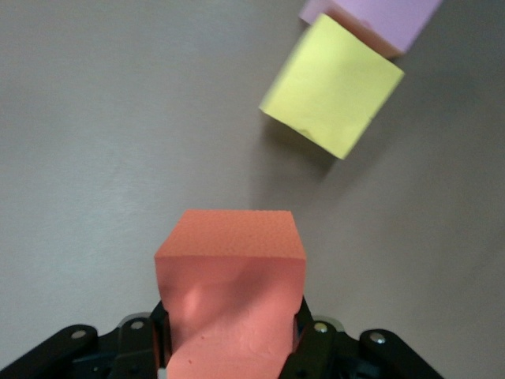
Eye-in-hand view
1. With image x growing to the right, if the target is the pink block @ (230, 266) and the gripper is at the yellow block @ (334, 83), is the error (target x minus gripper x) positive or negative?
negative
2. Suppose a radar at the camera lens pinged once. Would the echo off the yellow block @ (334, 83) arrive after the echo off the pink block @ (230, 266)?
yes
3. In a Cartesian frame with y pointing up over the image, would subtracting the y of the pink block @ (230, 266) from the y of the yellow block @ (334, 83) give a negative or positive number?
positive
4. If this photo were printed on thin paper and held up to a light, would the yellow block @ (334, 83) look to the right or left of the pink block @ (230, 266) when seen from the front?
right
